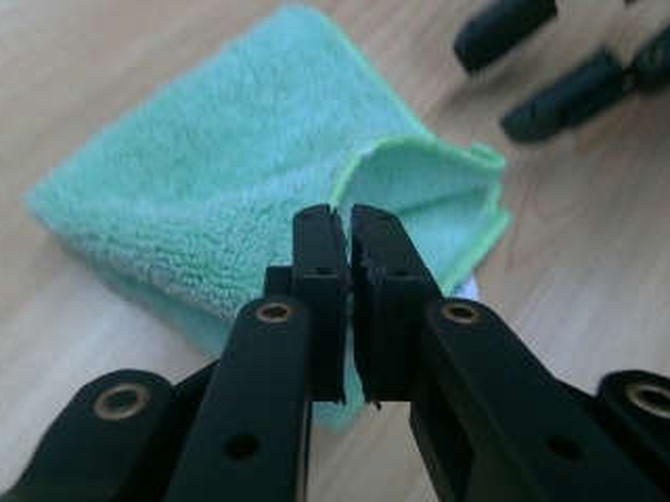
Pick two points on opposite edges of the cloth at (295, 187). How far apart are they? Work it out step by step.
Actual size: about 12.2 cm
Edges: (182, 331), (382, 78)
Apparent size = sqrt((382 - 182)^2 + (331 - 78)^2) = 323 px
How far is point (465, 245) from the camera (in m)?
0.178
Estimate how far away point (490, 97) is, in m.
0.213
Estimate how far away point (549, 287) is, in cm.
18.7
